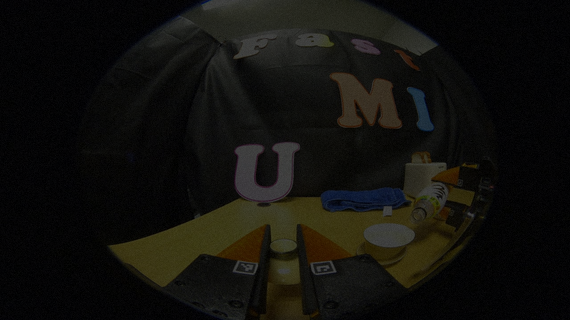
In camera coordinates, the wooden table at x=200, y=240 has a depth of 23.7 cm.
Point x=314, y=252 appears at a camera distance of 8.5 cm.
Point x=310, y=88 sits 65.2 cm from the camera.
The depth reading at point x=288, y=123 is 70.2 cm.
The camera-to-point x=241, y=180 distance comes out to 67.6 cm.
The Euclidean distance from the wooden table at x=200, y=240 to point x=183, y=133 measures 73.0 cm.
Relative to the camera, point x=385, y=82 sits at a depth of 56.7 cm.
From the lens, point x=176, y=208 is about 61.2 cm away.
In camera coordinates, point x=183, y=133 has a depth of 68.6 cm.
